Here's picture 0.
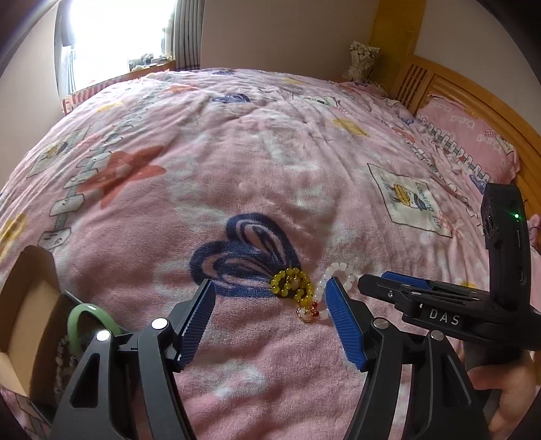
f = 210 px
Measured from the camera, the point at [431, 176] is 16.9 inches away.
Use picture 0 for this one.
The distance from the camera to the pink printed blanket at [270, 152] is 14.0 inches.
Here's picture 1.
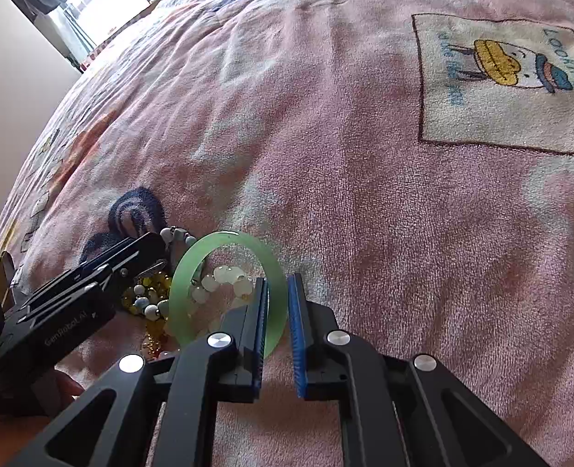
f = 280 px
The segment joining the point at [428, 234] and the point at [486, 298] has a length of 1.5 inches.
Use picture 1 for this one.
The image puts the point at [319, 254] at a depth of 5.3 inches.
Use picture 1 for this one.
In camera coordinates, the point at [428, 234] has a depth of 4.4 inches.
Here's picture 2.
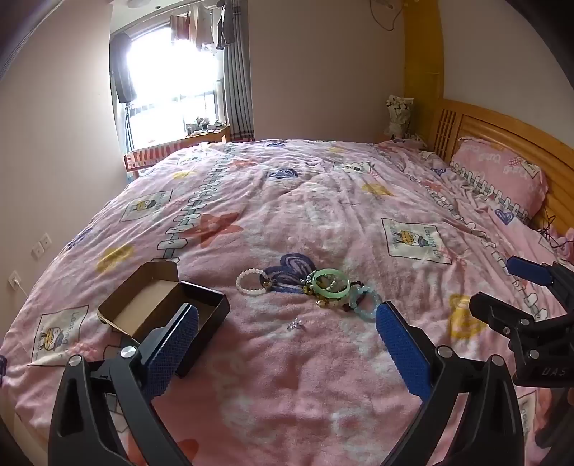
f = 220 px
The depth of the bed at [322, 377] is 10.6 inches.
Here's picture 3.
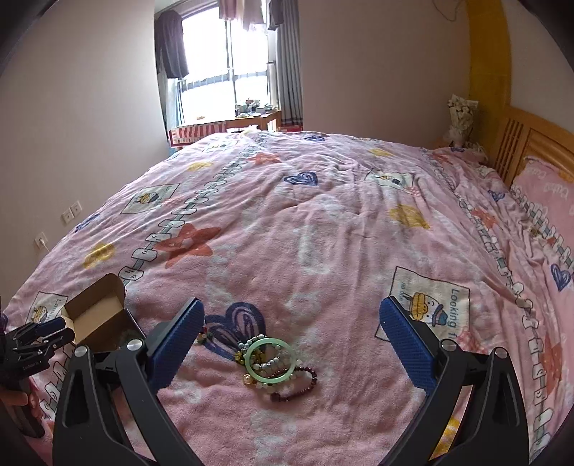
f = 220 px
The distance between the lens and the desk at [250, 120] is 71.7 inches.
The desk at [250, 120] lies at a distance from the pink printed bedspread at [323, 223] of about 67.2 inches.
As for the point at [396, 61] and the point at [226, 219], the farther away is the point at [396, 61].
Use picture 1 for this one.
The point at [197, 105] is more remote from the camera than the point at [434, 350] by 5.4 inches.
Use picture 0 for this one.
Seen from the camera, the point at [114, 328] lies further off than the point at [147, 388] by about 2.9 inches.
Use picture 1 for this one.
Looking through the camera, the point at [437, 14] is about 7.0 inches away.
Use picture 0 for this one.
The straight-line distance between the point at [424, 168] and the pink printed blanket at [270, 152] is 17.5 inches.
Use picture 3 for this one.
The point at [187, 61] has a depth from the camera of 69.9 inches.
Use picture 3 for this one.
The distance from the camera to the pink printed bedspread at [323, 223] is 21.0 inches.
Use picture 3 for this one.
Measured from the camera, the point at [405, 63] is 45.8 inches away.
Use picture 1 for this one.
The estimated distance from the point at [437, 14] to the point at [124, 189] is 13.4 inches.
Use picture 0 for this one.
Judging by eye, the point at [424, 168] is 17.5 inches from the camera.
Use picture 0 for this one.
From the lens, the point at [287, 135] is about 16.0 inches away.
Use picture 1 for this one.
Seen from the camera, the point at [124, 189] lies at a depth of 8.9 inches.
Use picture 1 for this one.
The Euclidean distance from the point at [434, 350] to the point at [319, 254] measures 2.7 inches.
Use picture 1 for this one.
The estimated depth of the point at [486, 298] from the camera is 3.7 inches.
